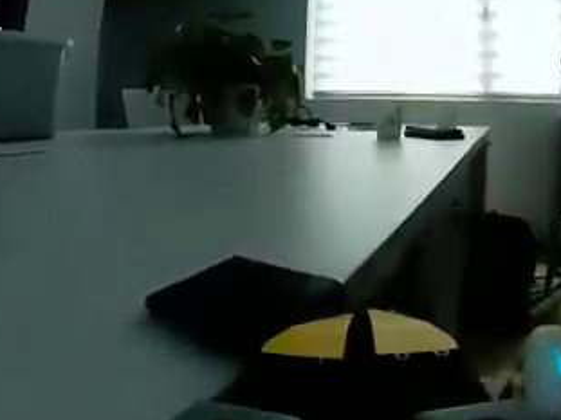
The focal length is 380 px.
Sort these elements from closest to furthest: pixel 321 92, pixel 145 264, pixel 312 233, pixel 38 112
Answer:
pixel 145 264 → pixel 312 233 → pixel 38 112 → pixel 321 92

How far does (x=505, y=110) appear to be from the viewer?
1.54m

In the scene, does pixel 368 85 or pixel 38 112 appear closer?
pixel 38 112

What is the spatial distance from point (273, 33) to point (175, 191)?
208.1 centimetres

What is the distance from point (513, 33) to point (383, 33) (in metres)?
0.71

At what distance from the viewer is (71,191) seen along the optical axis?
29.6cm

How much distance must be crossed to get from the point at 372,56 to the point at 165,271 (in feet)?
6.69

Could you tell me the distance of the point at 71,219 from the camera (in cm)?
22.1

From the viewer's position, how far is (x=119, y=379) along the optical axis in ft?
0.29

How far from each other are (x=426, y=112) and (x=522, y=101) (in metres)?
0.50

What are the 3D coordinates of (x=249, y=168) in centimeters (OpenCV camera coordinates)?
(-3.5, -4.6, 42.7)

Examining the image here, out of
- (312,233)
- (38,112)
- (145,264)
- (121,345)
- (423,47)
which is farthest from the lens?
(423,47)

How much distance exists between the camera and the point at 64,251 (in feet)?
0.55

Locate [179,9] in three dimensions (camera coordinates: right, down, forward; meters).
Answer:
(-0.809, -1.409, 2.475)

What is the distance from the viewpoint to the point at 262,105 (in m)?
0.90

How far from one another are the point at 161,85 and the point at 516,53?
163.6 centimetres

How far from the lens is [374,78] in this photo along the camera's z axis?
1.95m

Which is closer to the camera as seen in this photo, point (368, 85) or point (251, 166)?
point (251, 166)

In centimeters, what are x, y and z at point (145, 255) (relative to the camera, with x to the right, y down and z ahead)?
(-6.5, 2.3, 17.4)

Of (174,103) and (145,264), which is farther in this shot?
(174,103)

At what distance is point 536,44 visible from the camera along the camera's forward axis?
4.641ft

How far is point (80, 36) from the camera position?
2.52 m

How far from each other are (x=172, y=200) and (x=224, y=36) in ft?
2.20
